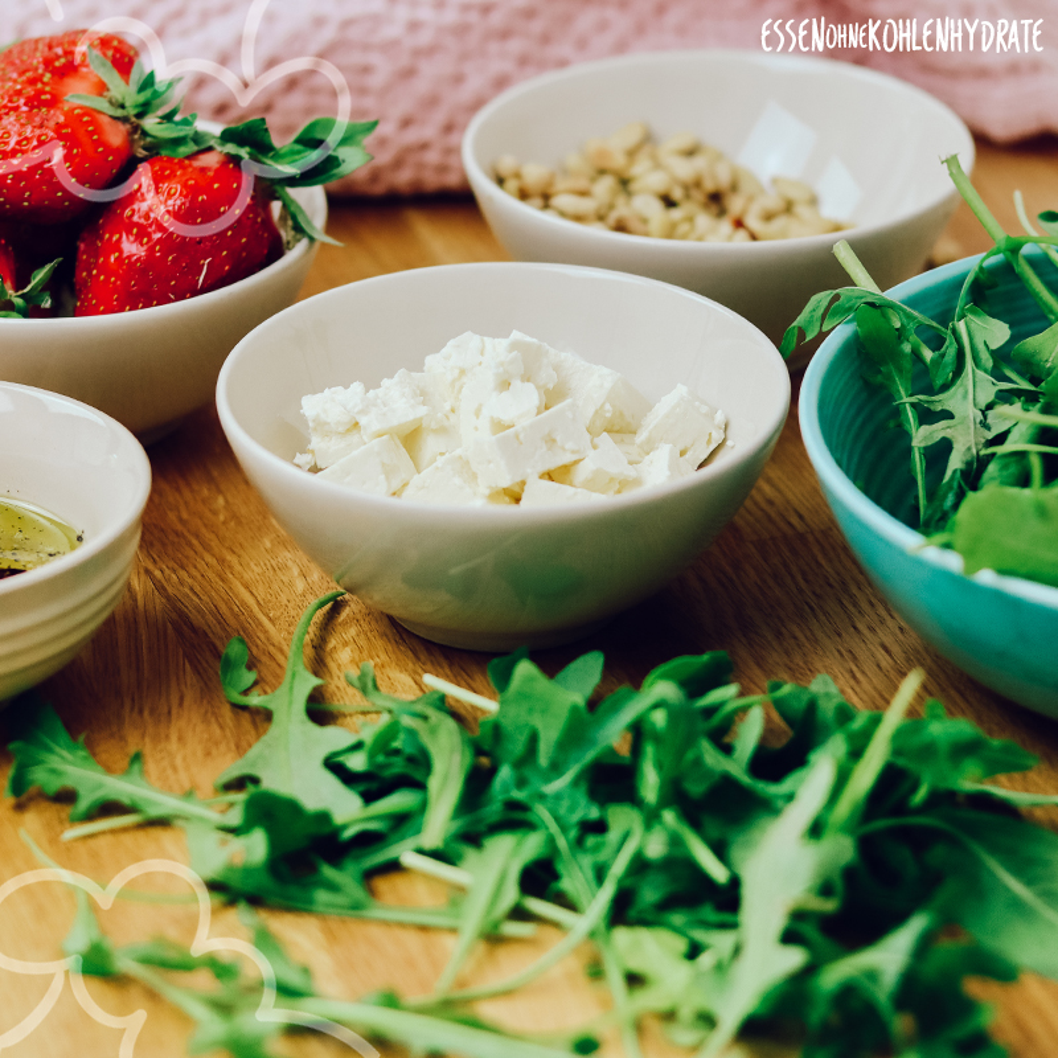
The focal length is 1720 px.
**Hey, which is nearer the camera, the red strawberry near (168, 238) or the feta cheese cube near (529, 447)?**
the feta cheese cube

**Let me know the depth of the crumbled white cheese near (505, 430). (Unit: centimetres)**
36.3 cm

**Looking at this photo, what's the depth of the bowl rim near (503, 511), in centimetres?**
32.8 cm

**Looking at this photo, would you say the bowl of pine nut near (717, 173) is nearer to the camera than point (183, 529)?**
nope

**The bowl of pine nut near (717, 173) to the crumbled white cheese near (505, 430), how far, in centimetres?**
18.9 cm

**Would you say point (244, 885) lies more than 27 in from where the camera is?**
nope

